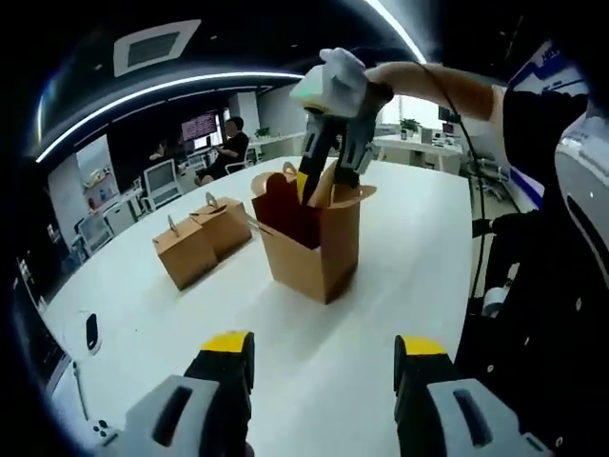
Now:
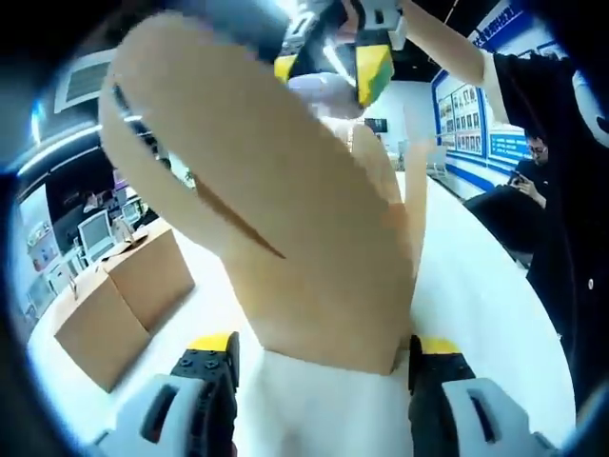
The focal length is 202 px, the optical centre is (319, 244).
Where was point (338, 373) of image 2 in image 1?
[304, 294]
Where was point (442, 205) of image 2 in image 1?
[450, 216]
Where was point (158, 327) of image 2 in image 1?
[223, 258]
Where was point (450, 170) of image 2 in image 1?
[513, 178]
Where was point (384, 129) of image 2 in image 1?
[457, 121]
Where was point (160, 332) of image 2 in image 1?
[223, 261]
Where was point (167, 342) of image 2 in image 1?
[229, 266]
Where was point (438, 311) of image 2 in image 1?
[373, 286]
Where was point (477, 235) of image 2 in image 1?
[453, 250]
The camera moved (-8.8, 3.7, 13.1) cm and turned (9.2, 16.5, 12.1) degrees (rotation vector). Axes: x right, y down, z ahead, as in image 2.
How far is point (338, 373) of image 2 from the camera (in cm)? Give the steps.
Match in image 1: (304, 294)
Lens distortion: too large to triangulate
Depth ≈ 11.3 cm
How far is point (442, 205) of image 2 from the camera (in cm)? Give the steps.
Match in image 1: (450, 216)
Lens distortion: too large to triangulate
Depth ≈ 36.3 cm
